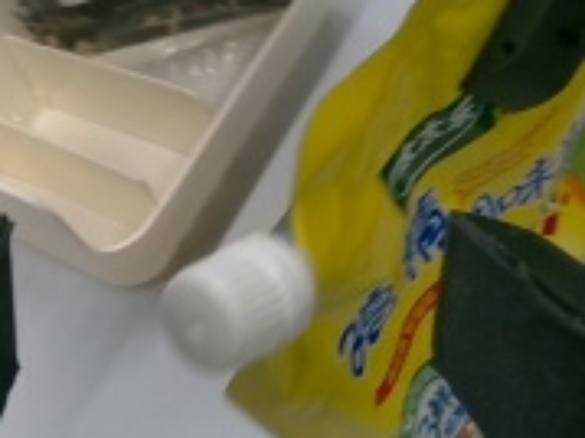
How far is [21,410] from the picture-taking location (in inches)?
12.14

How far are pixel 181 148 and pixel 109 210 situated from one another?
0.053 metres

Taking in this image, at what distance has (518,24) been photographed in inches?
5.98

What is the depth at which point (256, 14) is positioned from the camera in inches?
15.37

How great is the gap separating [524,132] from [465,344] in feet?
0.302

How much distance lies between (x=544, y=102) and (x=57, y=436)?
0.240 m

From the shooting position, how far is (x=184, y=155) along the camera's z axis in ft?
1.213

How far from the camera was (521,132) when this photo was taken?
0.585ft

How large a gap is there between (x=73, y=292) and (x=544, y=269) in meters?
0.285

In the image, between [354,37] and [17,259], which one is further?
[354,37]

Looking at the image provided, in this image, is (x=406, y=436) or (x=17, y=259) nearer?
(x=406, y=436)

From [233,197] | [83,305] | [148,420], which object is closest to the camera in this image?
[148,420]

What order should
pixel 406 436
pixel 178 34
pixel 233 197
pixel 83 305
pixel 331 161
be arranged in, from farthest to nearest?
pixel 178 34
pixel 233 197
pixel 83 305
pixel 406 436
pixel 331 161

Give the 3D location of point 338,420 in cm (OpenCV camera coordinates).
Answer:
(1.0, 5.0, 18.2)

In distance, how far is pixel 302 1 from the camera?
36.2 centimetres

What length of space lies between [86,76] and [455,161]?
23.8cm

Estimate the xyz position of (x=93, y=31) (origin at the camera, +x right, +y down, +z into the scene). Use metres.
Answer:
(-0.103, -0.097, 0.354)

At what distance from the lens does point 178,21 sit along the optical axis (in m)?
0.371

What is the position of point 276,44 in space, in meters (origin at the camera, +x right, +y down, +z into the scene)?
(-0.009, -0.085, 0.349)

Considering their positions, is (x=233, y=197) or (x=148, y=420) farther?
(x=233, y=197)

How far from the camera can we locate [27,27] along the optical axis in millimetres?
353

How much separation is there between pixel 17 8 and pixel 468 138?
0.857 feet

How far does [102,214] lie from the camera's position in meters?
0.344
